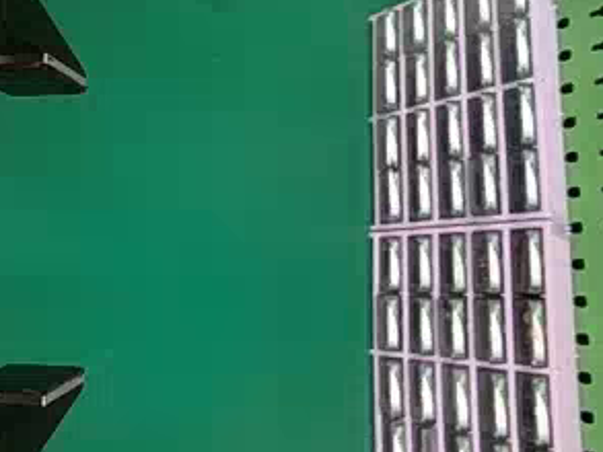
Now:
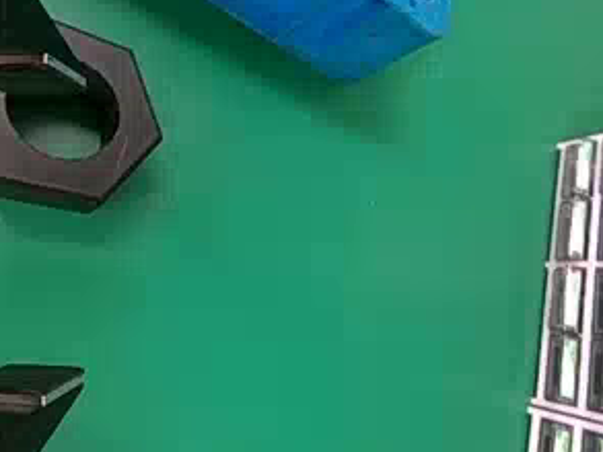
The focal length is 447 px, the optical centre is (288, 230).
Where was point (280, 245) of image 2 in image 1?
[145, 97]
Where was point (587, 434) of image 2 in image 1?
[411, 240]
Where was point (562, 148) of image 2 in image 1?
[373, 21]
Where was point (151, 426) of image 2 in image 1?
[57, 261]
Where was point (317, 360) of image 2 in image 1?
[197, 200]
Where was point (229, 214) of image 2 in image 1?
[91, 66]
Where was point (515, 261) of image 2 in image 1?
[347, 117]
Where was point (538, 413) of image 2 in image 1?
[377, 237]
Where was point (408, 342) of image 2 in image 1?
[270, 183]
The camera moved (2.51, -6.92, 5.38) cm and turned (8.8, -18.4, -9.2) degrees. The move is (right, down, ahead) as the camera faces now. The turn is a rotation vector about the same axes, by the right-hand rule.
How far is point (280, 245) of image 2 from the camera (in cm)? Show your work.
Same point in image 1: (145, 97)
Lens distortion: small
Without the rotation = (145, 97) rotated by (-8.8, 18.4, 9.2) degrees = (311, 165)
Disparity in y = 165 - 245 = -80 px
Pixels from centre = 165 - 230 = -65 px
Depth = (focal length · move down - pixels from centre · move ahead) / disparity = (447 · (-6.92) - (-65) · 5.38) / (-80) = (-3093.24 - (-349.7)) / (-80) = -2743.54 / (-80) = 34.3 cm
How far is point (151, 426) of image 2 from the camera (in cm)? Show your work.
Same point in image 1: (57, 261)
Lens distortion: small
Without the rotation = (57, 261) rotated by (-8.8, 18.4, 9.2) degrees = (208, 301)
Disparity in y = 301 - 426 = -125 px
Pixels from centre = 301 - 230 = 71 px
Depth = (focal length · move down - pixels from centre · move ahead) / disparity = (447 · (-6.92) - 71 · 5.38) / (-125) = (-3093.24 - 381.98) / (-125) = -3475.22 / (-125) = 27.8 cm
